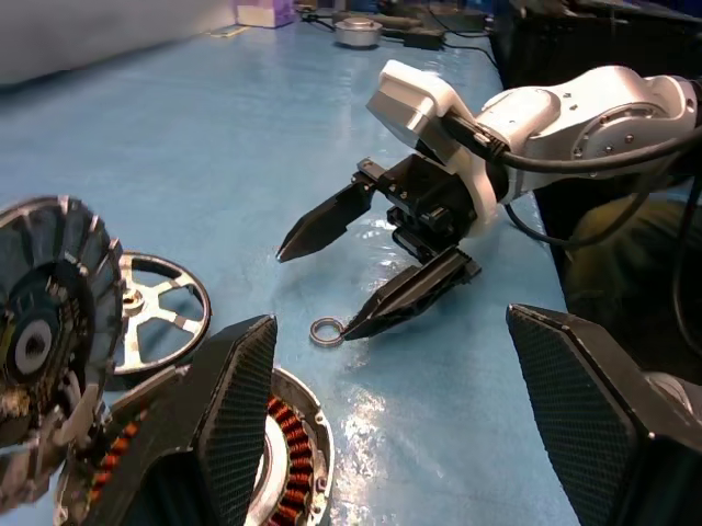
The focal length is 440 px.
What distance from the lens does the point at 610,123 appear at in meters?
0.239

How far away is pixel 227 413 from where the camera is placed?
0.231 feet

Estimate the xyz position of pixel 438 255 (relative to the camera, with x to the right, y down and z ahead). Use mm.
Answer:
(47, -5, 235)

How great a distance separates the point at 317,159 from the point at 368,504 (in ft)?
1.063

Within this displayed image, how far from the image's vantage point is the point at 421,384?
217 millimetres

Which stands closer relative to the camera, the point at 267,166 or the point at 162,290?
the point at 162,290

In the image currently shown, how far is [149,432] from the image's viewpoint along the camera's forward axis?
0.063 m

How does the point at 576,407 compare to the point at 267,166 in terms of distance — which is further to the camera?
the point at 267,166

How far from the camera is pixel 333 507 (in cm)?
17.1

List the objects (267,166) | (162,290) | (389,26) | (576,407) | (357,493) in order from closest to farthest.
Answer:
1. (576,407)
2. (357,493)
3. (162,290)
4. (267,166)
5. (389,26)

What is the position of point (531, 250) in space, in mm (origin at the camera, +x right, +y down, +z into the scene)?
(132, -10, 317)

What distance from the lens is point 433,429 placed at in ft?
0.651

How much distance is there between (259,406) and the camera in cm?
8.8

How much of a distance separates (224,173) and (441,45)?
2.111 feet

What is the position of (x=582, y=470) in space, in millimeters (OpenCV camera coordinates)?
(39, 35, 72)

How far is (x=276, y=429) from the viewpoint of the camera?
16.5 centimetres

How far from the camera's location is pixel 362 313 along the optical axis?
0.724 feet

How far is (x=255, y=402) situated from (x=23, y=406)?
0.068 metres

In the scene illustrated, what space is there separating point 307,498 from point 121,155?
0.382 metres

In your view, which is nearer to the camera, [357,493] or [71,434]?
[71,434]

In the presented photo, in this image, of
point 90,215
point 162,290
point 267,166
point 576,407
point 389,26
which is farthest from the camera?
point 389,26

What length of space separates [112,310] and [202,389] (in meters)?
0.088

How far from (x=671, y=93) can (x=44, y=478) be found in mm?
336
